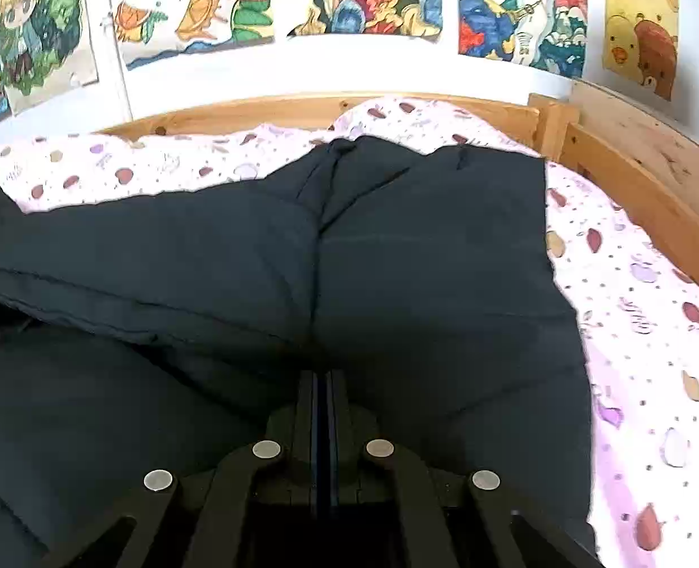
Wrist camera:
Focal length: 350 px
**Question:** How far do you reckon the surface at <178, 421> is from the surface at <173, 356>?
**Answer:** 27 mm

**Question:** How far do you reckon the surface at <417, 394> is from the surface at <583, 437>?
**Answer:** 62 mm

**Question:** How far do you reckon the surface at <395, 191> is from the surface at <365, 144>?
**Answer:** 42 mm

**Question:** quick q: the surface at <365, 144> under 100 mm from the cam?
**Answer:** Nope

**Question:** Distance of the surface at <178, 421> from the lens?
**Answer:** 98 mm

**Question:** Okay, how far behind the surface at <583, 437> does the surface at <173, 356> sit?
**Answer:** 26 mm

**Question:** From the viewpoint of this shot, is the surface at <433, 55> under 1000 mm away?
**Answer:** Yep

